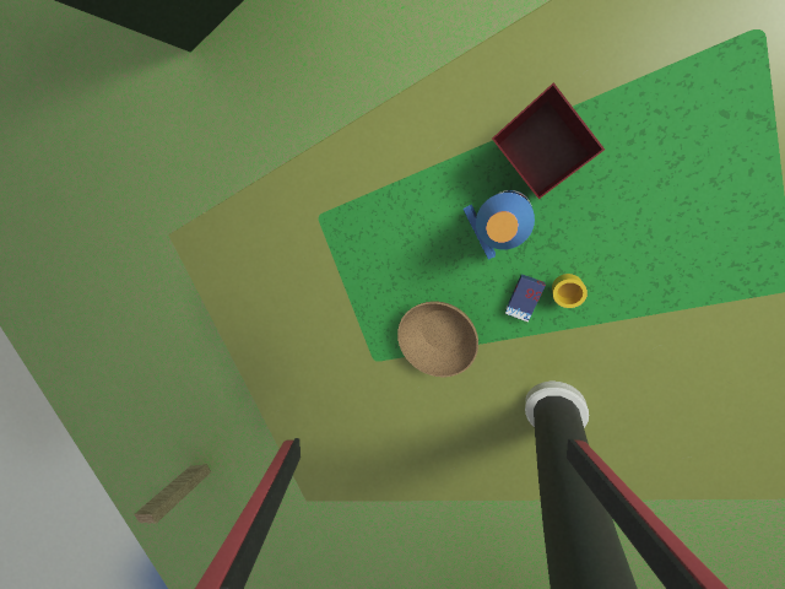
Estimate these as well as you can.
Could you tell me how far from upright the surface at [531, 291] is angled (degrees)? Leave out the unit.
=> 90
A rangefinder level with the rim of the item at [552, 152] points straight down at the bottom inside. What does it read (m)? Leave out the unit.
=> 0.08
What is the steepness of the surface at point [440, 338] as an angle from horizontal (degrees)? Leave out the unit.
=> 0
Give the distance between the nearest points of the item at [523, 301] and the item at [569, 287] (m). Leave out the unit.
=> 0.01
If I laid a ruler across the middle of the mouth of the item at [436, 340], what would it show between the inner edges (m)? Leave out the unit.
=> 0.12
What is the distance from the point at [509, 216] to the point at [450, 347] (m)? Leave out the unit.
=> 0.29
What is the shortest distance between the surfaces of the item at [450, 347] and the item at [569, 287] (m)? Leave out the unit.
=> 0.12
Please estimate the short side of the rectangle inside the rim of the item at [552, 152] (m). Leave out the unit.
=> 0.07
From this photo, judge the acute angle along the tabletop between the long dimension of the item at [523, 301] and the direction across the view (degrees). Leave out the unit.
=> 75
